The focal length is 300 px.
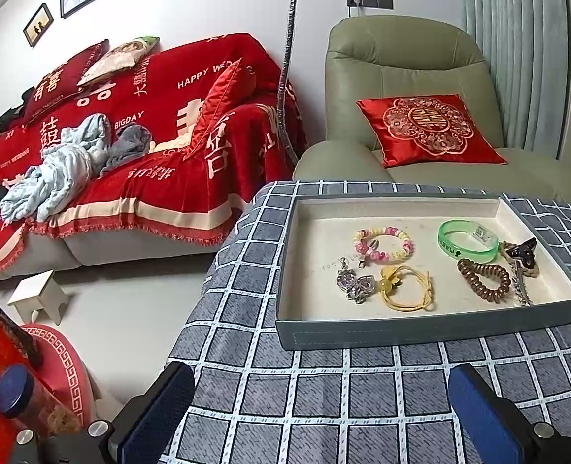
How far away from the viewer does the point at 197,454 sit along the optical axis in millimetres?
162

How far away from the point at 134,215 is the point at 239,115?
0.50 metres

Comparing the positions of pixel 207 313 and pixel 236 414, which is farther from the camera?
pixel 207 313

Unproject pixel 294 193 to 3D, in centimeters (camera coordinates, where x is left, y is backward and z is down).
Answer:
(-1.4, -48.0, -6.1)

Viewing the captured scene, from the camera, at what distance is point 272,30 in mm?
1428

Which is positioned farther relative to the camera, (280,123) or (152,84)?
(152,84)

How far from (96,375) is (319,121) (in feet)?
5.28

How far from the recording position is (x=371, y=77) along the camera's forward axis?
1.10 metres

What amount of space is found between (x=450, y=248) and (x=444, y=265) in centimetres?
2.3

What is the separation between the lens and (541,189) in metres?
0.62

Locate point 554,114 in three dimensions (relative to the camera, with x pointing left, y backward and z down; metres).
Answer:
(-1.047, -0.805, -0.542)

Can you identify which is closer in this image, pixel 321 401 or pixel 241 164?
pixel 321 401

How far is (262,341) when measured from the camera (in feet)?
0.81

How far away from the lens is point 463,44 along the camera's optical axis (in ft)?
3.34

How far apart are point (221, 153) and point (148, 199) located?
0.32 m

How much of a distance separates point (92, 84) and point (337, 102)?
1.39 metres

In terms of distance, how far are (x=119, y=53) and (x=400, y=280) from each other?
1811 mm

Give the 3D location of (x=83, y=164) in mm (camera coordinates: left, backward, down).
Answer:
(862, -1073, -319)

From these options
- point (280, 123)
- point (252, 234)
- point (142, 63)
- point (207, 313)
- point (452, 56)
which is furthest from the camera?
point (142, 63)

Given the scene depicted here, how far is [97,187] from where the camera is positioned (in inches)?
41.14

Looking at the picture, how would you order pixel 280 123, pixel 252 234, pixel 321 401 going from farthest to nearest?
pixel 280 123
pixel 252 234
pixel 321 401

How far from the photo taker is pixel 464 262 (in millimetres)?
268

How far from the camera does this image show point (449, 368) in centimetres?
18.9
